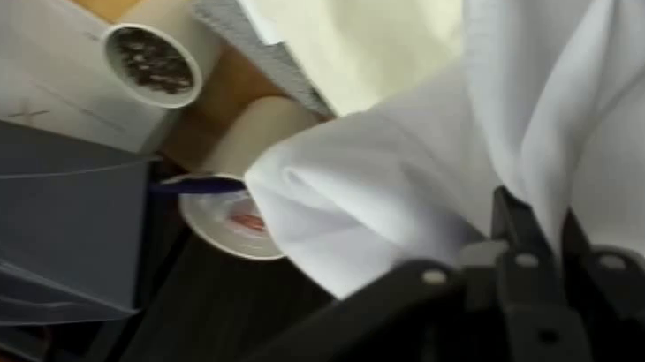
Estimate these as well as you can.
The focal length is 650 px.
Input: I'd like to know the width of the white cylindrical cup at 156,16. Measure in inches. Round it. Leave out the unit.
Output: 3
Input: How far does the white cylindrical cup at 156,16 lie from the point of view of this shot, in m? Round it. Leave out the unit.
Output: 0.48
